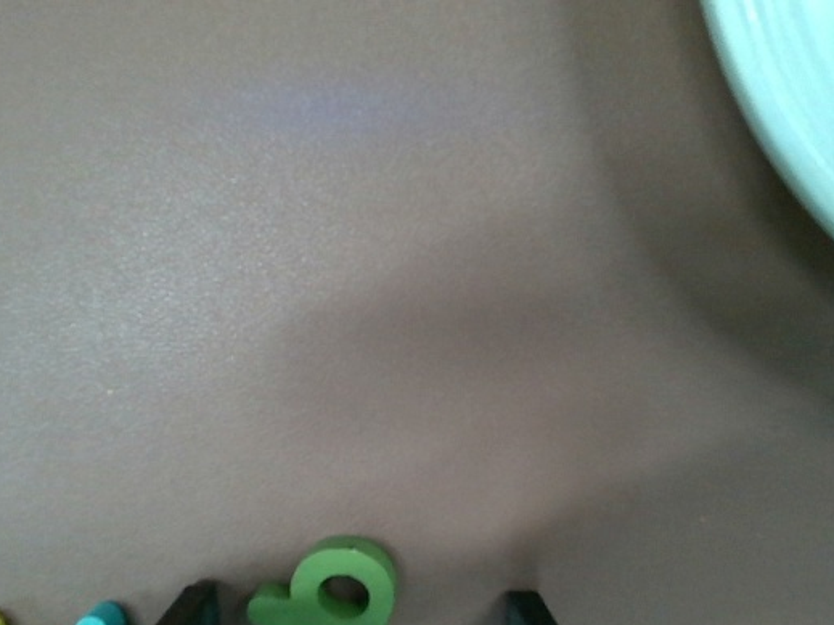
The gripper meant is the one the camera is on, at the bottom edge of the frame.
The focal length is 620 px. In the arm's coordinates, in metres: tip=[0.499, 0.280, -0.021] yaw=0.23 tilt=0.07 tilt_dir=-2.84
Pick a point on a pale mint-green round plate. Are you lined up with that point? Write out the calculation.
Pale mint-green round plate: at (823, 71)
Going straight down, the gripper lands at: (366, 614)
Offset right in the image ≈ 0.093 m
Offset up in the image ≈ 0.123 m
Image right, in the arm's axes = (cos(yaw), sin(yaw)) = (cos(0.23), sin(0.23)) = (0.974, 0.228)
Image up, in the arm's axes = (-sin(yaw), cos(yaw)) = (-0.228, 0.974)
Move = offset right × image right + offset up × image up = 0.093 × (0.974, 0.228) + 0.123 × (-0.228, 0.974) = (0.063, 0.141) m
Target = tip + move = (0.499, 0.280) + (0.063, 0.141) = (0.562, 0.421) m
Length of the move = √(0.063² + 0.141²) = 0.154 m
Lined up (within 0.02 m)? 0.154 ≥ 0.02, so no
